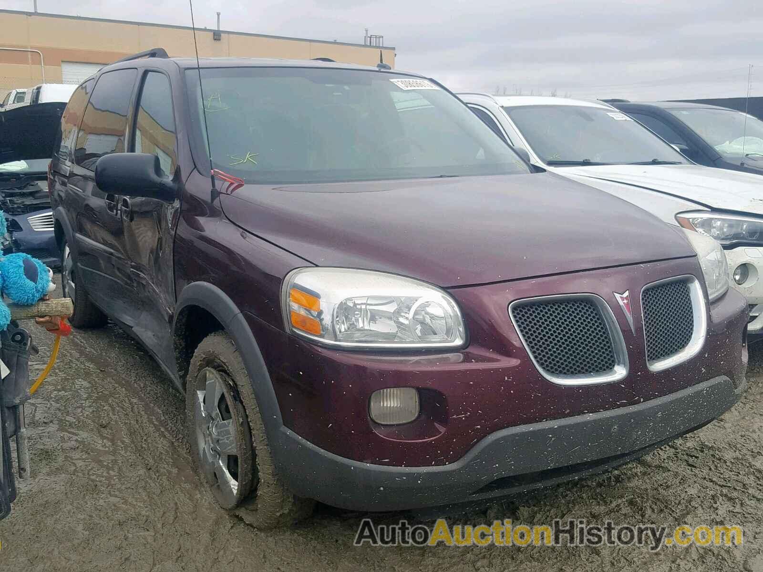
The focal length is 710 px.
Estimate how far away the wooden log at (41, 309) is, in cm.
251.0
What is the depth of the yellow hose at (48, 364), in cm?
315.8
